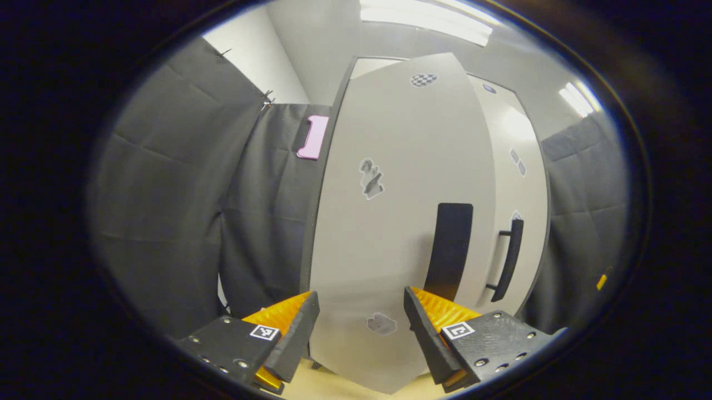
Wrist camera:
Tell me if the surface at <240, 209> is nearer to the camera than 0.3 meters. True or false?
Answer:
False.
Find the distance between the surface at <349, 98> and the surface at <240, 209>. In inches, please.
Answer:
31.5 inches.
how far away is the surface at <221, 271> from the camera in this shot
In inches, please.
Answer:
27.3 inches.
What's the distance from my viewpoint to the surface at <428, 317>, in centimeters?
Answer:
8.2 centimeters.
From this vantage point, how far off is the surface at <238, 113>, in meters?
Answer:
0.752 meters.
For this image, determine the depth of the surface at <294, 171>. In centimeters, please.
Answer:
88.3 centimeters.
